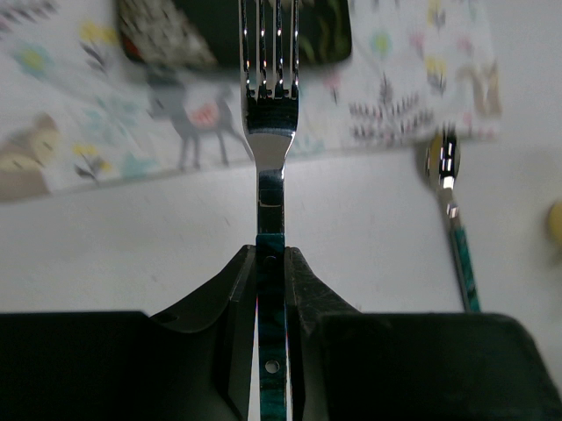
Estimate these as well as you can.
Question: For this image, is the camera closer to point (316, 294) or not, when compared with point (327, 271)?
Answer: Yes

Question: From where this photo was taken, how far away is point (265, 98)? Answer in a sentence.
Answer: Seen from the camera, point (265, 98) lies at a depth of 137 millimeters.

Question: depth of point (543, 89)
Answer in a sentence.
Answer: In camera coordinates, point (543, 89) has a depth of 384 millimeters.

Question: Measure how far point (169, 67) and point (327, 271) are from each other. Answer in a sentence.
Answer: Measured point to point, point (169, 67) and point (327, 271) are 219 millimeters apart.

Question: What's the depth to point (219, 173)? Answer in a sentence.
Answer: Point (219, 173) appears at a camera distance of 288 millimeters.

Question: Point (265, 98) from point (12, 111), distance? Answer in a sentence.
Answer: Taking depth into account, point (265, 98) and point (12, 111) are 229 millimeters apart.

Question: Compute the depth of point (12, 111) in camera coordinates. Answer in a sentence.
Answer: The range from the camera to point (12, 111) is 254 millimeters.

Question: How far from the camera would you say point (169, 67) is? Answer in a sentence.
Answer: Along the camera's viewing axis, point (169, 67) is 282 millimeters out.

